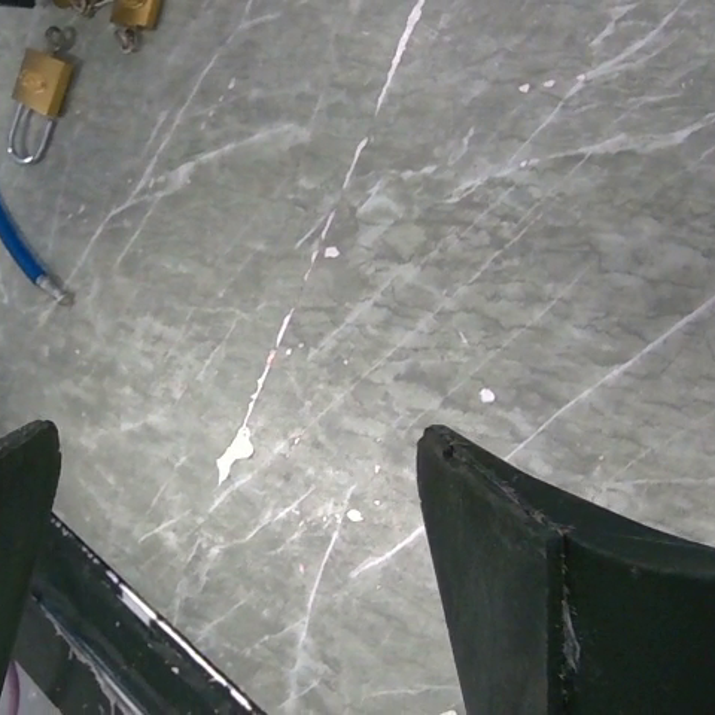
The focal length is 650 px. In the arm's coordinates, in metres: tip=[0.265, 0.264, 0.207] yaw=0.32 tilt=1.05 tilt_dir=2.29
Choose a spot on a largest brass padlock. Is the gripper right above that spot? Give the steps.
Largest brass padlock: pixel (43, 81)
Going straight down, the gripper lands at: (481, 411)
Error right in the picture ~ -0.298 m
Error up in the picture ~ 0.235 m
Picture right, in the arm's axes = (cos(yaw), sin(yaw)) = (cos(0.32), sin(0.32)) = (0.949, 0.315)
Picture up, in the arm's axes = (-sin(yaw), cos(yaw)) = (-0.315, 0.949)
Move = error right * picture right + error up * picture up = -0.298 * (0.949, 0.315) + 0.235 * (-0.315, 0.949) = (-0.357, 0.129) m
New position = tip + move = (0.265, 0.264) + (-0.357, 0.129) = (-0.092, 0.393) m
Length of the move = sqrt((-0.357)**2 + 0.129**2) = 0.380 m
Lined up (within 0.02 m)? 0.380 >= 0.02, so no
